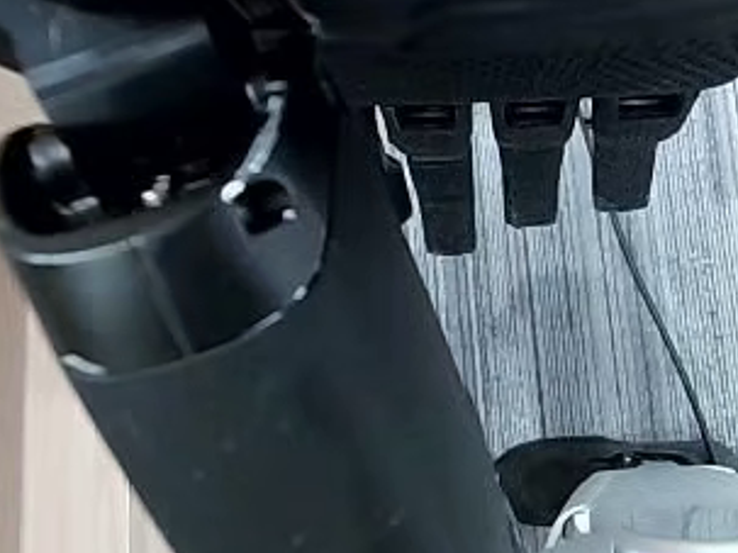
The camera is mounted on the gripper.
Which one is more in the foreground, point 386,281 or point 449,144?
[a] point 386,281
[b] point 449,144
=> [a]
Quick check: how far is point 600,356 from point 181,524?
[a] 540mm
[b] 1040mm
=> [a]
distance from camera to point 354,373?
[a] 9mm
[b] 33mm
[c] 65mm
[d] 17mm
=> [c]
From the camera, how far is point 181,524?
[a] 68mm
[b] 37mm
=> [a]
